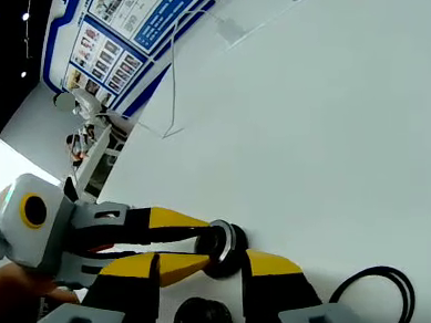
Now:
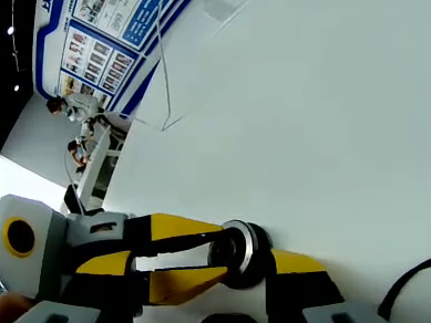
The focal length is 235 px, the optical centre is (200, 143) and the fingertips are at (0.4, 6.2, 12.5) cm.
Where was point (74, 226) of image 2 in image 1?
[81, 210]
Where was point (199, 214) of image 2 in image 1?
[190, 211]
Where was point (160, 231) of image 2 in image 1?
[156, 222]
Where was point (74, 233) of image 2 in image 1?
[80, 217]
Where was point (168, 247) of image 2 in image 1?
[162, 238]
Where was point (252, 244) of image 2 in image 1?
[231, 241]
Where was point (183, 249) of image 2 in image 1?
[174, 240]
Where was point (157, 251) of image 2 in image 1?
[152, 240]
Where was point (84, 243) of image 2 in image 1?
[88, 226]
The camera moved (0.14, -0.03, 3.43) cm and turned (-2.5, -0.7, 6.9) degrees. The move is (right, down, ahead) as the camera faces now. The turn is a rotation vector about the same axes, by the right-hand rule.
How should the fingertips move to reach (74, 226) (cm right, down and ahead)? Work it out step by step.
Same point in image 1: (81, 210)
Lens distortion: too large to triangulate
Depth: about 15.7 cm
Right of the camera: about -9.9 cm
Down from the camera: about 6.5 cm
Offset = (right, down, depth) - fingertips = (-9.9, 6.5, 15.7) - (0.4, 6.2, 12.5) = (-10.3, 0.3, 3.2) cm
Between the fingers? no
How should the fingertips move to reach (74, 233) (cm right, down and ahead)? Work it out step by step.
Same point in image 1: (80, 217)
Lens distortion: too large to triangulate
Depth: about 14.9 cm
Right of the camera: about -9.5 cm
Down from the camera: about 6.8 cm
Offset = (right, down, depth) - fingertips = (-9.5, 6.8, 14.9) - (0.4, 6.2, 12.5) = (-9.9, 0.6, 2.4) cm
Between the fingers? no
